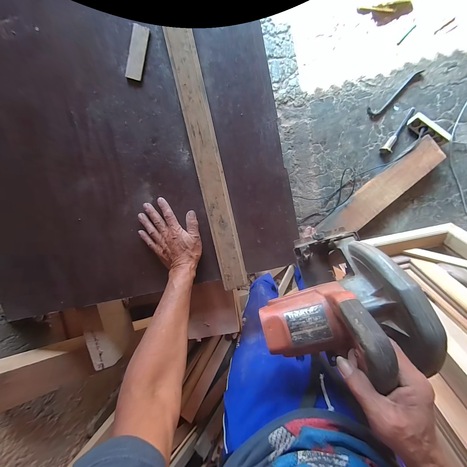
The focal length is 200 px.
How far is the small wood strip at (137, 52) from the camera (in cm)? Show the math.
Endpoints: (141, 25), (132, 80)
Real span ≈ 11.7 cm
Span in pixels = √((141 − 132)² + (80 − 25)²) = 56 px
Distance from the camera = focal length × real span / span in pixels = 200 × 11.7 / 56 = 41.8 cm
